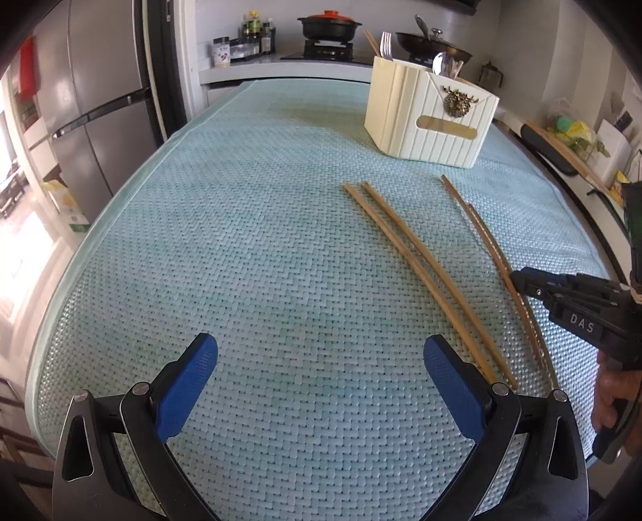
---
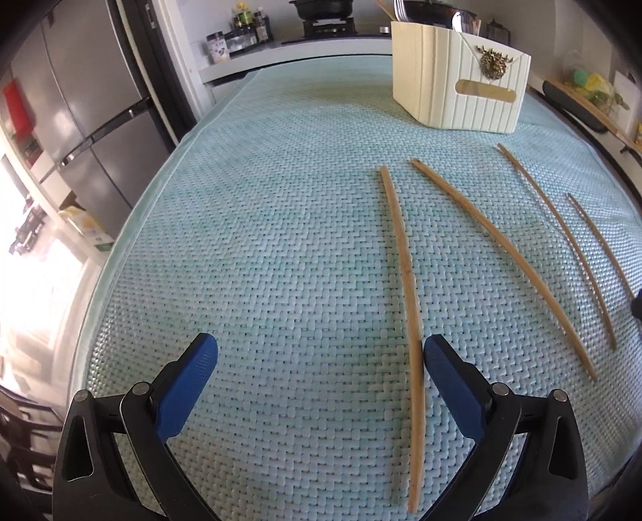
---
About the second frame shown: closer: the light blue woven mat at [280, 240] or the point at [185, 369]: point at [185, 369]
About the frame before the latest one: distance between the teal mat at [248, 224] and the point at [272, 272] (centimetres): 5.5
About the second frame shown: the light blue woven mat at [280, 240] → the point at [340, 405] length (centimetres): 10.9
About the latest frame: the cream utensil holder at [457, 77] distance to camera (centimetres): 16.7
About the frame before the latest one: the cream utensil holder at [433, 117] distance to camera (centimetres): 23.3
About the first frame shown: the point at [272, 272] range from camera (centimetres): 17.1
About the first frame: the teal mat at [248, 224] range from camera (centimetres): 20.0
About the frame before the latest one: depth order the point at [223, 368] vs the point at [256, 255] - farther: point at [256, 255]
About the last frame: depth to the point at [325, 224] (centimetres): 16.7
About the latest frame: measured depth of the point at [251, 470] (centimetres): 8.7
